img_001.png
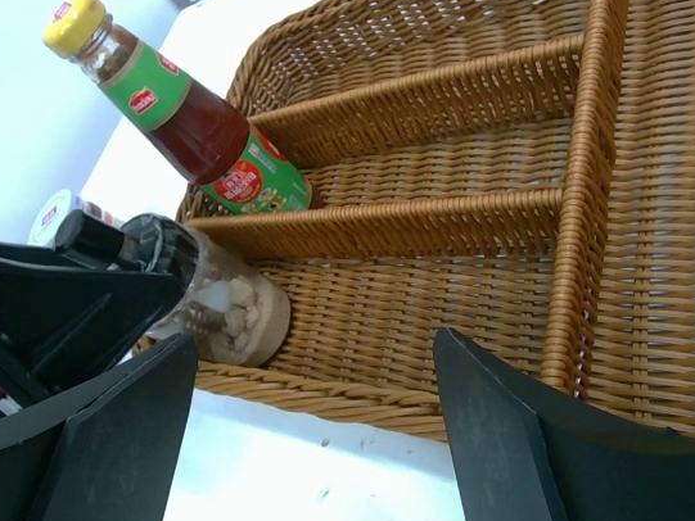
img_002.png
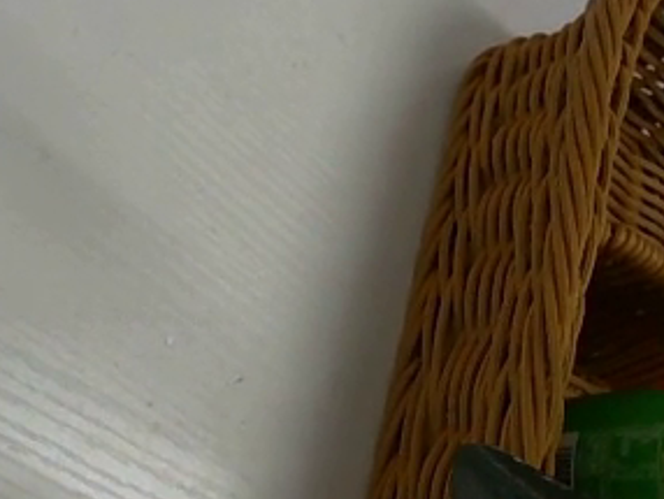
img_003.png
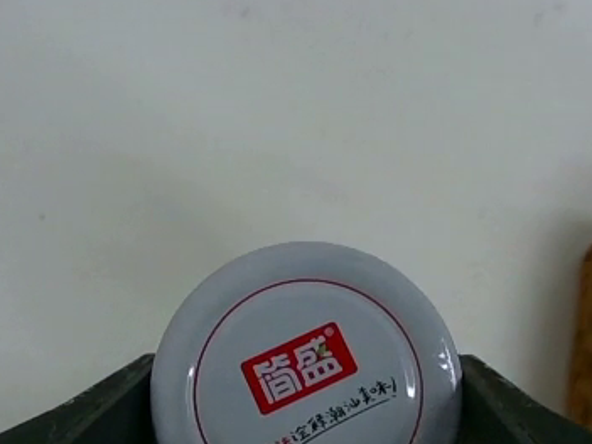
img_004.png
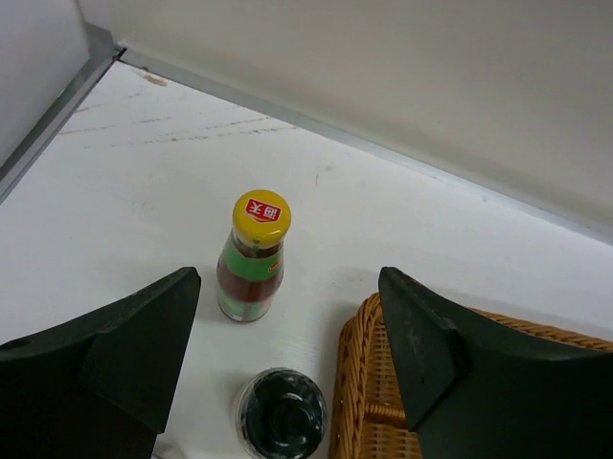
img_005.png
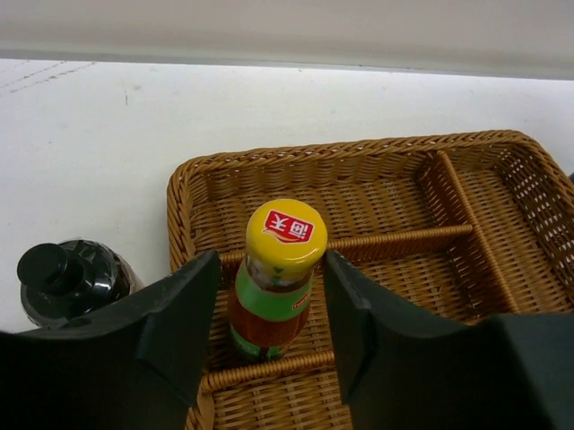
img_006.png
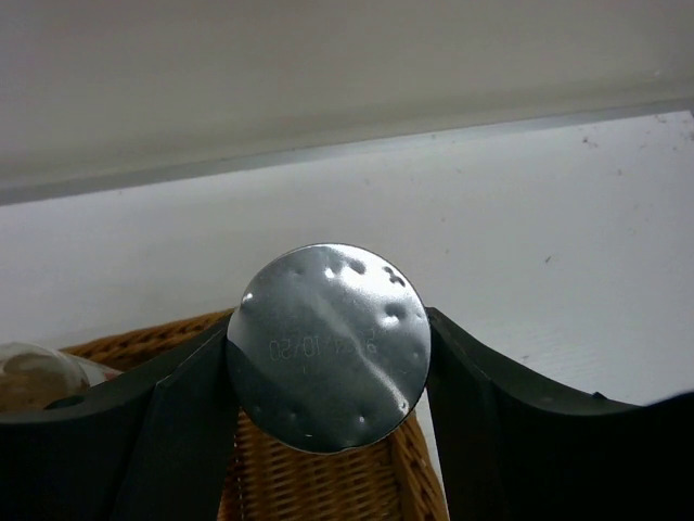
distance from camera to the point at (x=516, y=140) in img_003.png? 40.0 centimeters
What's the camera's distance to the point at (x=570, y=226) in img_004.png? 50.5 centimeters
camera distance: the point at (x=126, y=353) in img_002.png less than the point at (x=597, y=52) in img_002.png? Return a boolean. true
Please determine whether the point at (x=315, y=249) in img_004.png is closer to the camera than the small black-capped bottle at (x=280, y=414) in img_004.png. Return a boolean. false
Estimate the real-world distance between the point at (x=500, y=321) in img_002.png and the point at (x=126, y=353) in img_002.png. 9.8 centimeters
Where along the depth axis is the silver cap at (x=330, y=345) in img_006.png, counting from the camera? 11.6 centimeters
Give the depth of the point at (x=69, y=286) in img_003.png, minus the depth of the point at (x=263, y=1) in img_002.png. 4.4 centimeters
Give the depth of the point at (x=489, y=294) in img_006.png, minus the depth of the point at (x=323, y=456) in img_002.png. 10.7 centimeters
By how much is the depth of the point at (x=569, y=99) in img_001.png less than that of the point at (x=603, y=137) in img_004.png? 13.5 centimeters
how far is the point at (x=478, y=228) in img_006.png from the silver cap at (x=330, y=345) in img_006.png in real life 29.9 centimeters
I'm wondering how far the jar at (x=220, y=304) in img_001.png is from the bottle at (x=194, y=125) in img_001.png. 10.1 centimeters
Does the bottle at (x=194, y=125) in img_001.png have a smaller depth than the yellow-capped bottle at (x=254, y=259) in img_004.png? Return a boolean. false
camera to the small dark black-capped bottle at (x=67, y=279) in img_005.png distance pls 18.6 centimeters
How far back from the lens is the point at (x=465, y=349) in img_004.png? 7.2 centimeters
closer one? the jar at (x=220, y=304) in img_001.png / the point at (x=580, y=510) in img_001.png the point at (x=580, y=510) in img_001.png
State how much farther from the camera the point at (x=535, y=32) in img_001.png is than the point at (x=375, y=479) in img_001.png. 6.3 centimeters
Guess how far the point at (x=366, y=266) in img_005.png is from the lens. 34.5 centimeters
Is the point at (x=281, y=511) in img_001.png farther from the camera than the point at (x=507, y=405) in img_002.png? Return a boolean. true
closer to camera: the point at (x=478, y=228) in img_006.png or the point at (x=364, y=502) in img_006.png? the point at (x=364, y=502) in img_006.png
